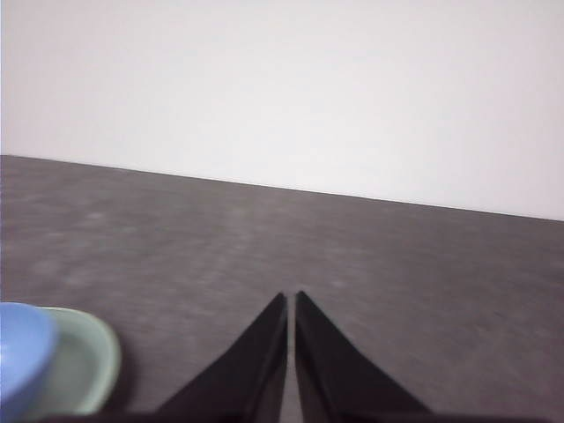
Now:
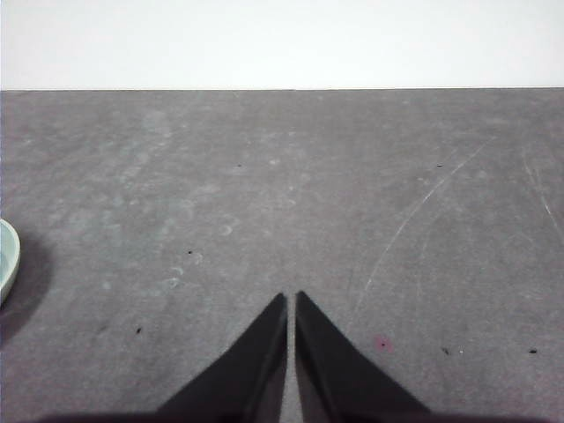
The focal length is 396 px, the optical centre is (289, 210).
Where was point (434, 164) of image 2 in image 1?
[497, 313]
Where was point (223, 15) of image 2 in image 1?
[308, 130]
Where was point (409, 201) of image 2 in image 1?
[467, 357]
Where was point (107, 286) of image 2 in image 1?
hidden
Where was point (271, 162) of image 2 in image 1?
[335, 284]
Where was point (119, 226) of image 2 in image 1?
[195, 339]
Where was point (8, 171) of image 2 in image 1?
[109, 260]
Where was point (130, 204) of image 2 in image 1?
[207, 314]
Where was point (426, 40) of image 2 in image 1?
[499, 171]
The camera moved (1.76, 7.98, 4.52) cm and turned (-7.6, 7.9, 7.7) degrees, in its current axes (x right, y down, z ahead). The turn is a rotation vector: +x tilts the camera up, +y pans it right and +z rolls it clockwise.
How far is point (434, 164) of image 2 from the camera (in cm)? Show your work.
Same point in image 1: (497, 313)
Lens distortion: small
With the camera's turn undone = (497, 313) rotated by (7.6, -7.9, -7.7) degrees = (436, 231)
Parallax in y = 231 - 164 = 67 px
Pixels from centre = 231 - 210 = 21 px
Depth = (focal length × move down - pixels from centre × move ahead) / parallax = (396 × 7.98 - 21 × 4.52) / 67 = (3160.08 - 94.92) / 67 = 3065.16 / 67 = 45.7 cm
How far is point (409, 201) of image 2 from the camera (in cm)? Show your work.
Same point in image 1: (467, 357)
Lens distortion: small
With the camera's turn undone = (467, 357) rotated by (7.6, -7.9, -7.7) degrees = (413, 275)
Parallax in y = 275 - 201 = 74 px
Pixels from centre = 275 - 210 = 65 px
Depth = (focal length × move down - pixels from centre × move ahead) / parallax = (396 × 7.98 - 65 × 4.52) / 74 = (3160.08 - 293.8) / 74 = 2866.28 / 74 = 38.7 cm
